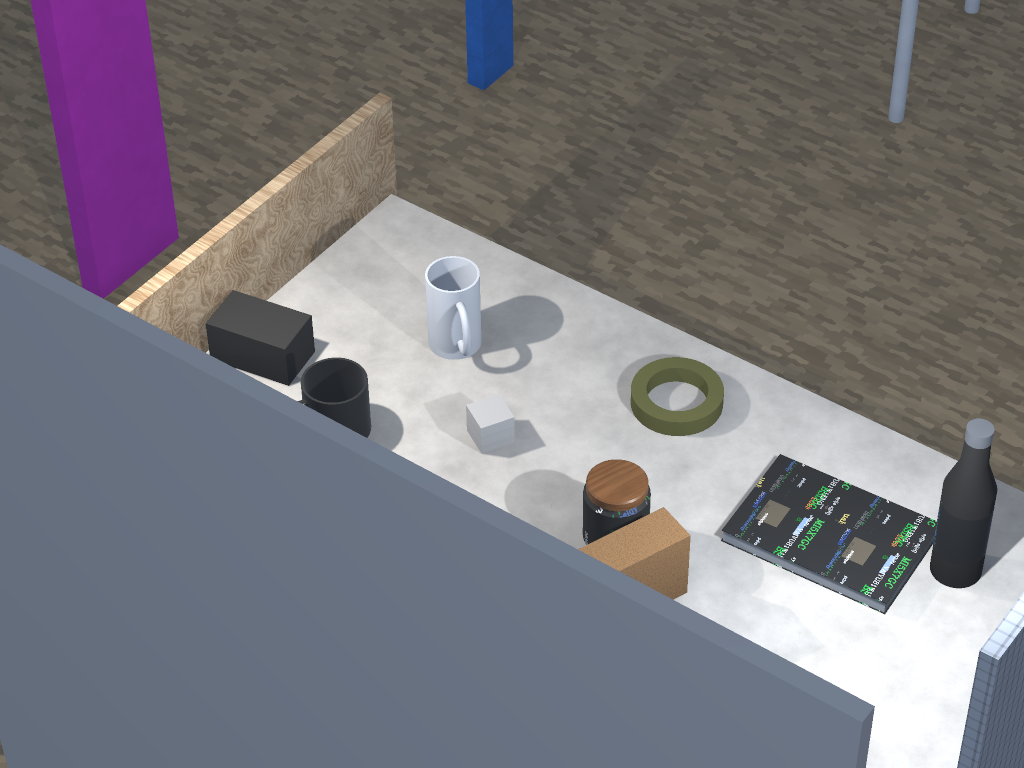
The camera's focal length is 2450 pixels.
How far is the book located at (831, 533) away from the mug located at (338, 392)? 63 centimeters
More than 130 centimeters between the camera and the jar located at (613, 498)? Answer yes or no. yes
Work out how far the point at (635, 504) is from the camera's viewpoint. 278 centimeters
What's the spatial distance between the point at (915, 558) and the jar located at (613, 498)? 36 centimeters
